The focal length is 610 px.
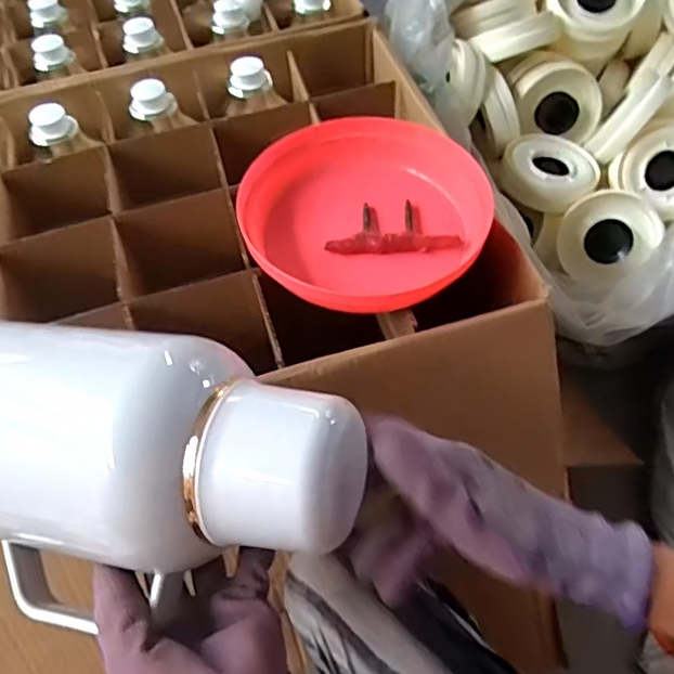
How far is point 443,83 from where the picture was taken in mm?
829

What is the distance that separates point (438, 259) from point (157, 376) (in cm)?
32.3

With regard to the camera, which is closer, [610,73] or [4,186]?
[4,186]

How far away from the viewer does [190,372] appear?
343 millimetres

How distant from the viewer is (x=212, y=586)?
36.3cm

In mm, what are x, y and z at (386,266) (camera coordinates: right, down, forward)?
(47, -67, 578)

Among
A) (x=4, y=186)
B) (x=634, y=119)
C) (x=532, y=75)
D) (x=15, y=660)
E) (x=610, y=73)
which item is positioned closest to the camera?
(x=15, y=660)

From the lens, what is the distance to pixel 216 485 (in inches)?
11.33

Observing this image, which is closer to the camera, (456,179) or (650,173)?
(456,179)

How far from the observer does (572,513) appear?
12.49 inches

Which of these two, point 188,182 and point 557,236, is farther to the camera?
point 557,236

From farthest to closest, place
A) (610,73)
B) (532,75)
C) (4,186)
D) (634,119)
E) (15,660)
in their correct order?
1. (610,73)
2. (532,75)
3. (634,119)
4. (4,186)
5. (15,660)

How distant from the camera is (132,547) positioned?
30.8 cm

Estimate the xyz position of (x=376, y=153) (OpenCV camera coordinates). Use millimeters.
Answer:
(40, -186, 620)

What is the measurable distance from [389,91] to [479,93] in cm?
15.6

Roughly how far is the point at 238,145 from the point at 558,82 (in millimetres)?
512

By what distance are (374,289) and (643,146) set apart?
0.521 metres

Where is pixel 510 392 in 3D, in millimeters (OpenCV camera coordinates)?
(164, 53, 578)

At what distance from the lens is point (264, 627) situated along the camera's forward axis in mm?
311

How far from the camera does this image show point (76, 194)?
0.718 m

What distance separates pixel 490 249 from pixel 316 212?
6.83 inches

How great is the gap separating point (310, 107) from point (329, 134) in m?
0.145

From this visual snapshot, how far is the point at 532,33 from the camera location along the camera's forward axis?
876 millimetres
